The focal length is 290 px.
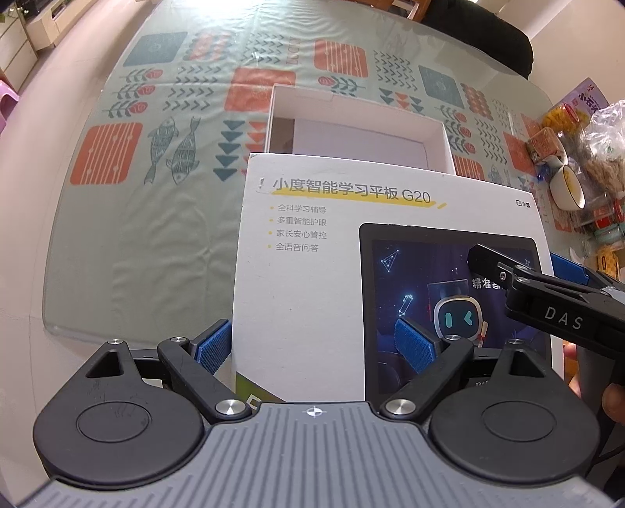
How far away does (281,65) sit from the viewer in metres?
0.408

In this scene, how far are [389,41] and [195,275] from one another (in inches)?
23.66

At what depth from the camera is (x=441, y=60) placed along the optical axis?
0.533 m

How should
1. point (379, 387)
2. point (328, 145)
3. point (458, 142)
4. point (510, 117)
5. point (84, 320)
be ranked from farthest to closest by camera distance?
point (510, 117) → point (458, 142) → point (328, 145) → point (84, 320) → point (379, 387)

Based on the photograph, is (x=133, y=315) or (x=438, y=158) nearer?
(x=133, y=315)

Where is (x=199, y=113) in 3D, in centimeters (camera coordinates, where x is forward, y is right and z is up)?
(35.3, -16.5, 19.4)

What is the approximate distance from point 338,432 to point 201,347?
0.068 m

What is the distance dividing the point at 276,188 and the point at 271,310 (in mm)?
69

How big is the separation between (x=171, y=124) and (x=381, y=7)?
0.755 metres

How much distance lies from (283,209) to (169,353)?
0.101m

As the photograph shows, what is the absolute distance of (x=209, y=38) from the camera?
394mm

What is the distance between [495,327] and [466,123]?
487 mm

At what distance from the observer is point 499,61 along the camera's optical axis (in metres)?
0.690

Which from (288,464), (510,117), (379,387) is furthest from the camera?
(510,117)

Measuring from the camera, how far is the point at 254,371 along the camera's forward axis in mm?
130

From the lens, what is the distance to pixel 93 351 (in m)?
0.252

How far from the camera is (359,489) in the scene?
3.7 cm

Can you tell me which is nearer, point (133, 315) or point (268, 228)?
point (268, 228)

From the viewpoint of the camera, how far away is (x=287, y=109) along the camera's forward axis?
35.1 centimetres

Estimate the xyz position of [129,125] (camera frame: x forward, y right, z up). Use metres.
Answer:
(0.324, -0.266, 0.181)

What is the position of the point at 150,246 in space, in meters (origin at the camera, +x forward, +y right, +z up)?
(0.299, -0.192, 0.006)

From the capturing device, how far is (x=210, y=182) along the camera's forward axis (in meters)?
0.335

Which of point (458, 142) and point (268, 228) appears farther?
point (458, 142)
